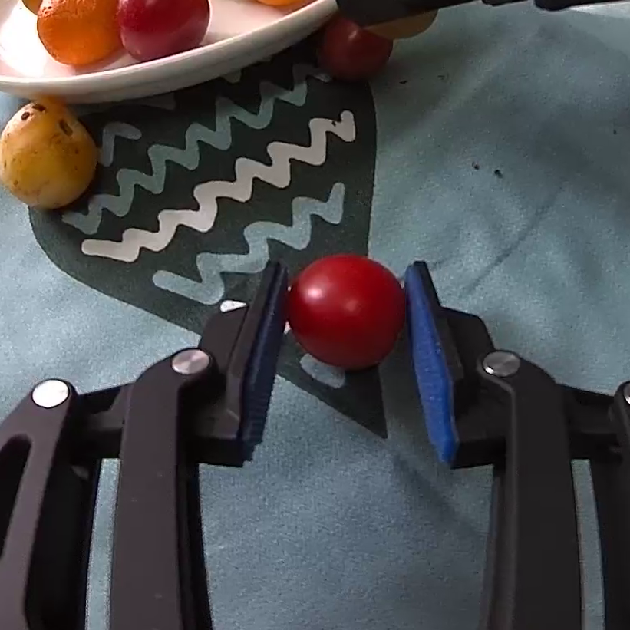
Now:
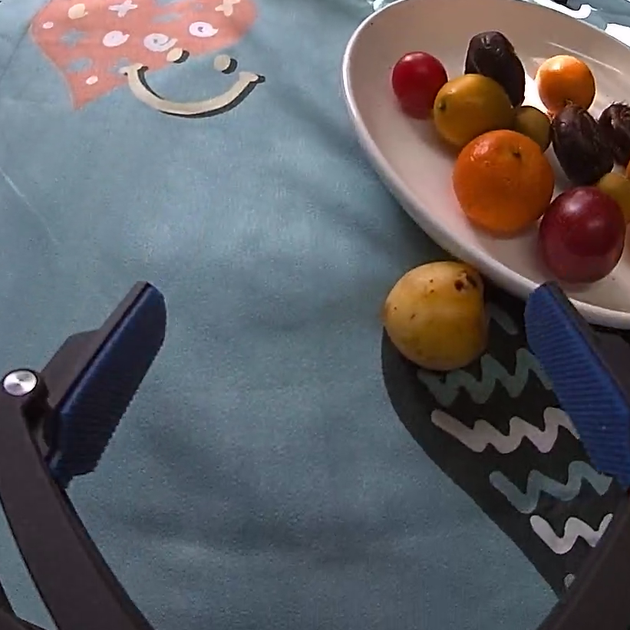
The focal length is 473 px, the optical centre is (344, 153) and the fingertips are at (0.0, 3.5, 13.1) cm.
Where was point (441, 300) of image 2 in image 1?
[15, 138]
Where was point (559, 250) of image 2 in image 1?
[133, 39]
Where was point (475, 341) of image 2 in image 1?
[62, 157]
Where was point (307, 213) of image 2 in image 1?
out of view
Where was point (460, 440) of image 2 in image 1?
[113, 257]
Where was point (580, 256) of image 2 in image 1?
[158, 33]
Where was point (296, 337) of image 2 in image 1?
out of view
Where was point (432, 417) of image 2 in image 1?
[83, 249]
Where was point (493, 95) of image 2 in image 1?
out of view
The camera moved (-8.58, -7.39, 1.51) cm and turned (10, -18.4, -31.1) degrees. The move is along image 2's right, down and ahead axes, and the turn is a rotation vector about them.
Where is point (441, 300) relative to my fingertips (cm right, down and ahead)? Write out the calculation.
In image 1: (15, 138)
Lens distortion: too large to triangulate
Depth: about 14.8 cm
Right of the camera: about 3.2 cm
Down from the camera: about 4.8 cm
Offset = (right, down, depth) - fingertips = (3.2, 4.8, 14.8) - (0.0, 3.5, 13.1) = (3.2, 1.3, 1.7) cm
Between the fingers? maybe
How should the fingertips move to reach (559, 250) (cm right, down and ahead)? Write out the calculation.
In image 1: (133, 39)
Lens distortion: too large to triangulate
Depth: about 16.9 cm
Right of the camera: about 8.5 cm
Down from the camera: about 3.8 cm
Offset = (right, down, depth) - fingertips = (8.5, 3.8, 16.9) - (0.0, 3.5, 13.1) = (8.5, 0.3, 3.8) cm
Between the fingers? no
